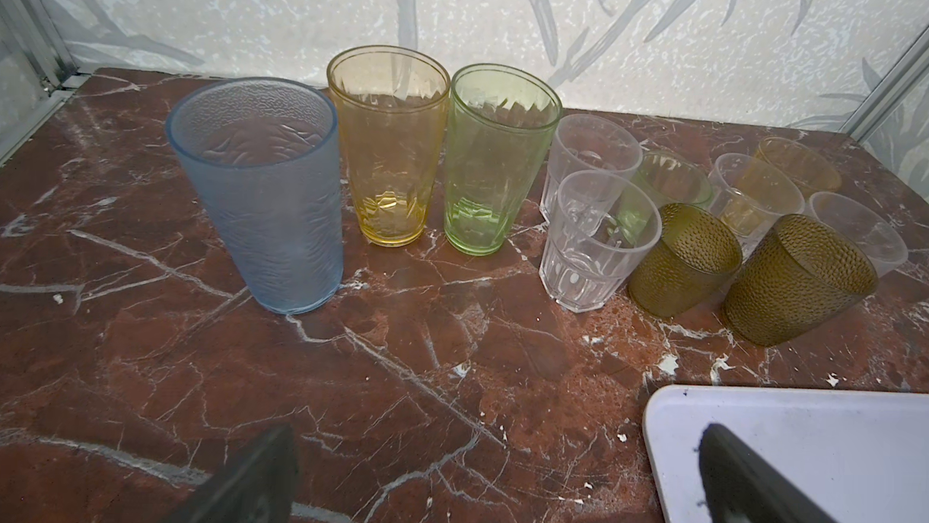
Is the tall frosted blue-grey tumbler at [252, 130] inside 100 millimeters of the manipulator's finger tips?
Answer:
no
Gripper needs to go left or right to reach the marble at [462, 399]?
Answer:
Left.
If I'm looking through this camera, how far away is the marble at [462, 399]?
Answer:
The depth is 282 millimeters.
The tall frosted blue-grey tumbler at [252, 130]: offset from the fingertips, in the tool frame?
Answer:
You'd move 158 millimeters to the left, 21 millimeters up and 197 millimeters forward.
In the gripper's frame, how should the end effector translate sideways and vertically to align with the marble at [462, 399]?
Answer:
To line the gripper up with the marble at [462, 399] in its own frame, it should move 25 millimeters to the left and 144 millimeters down.
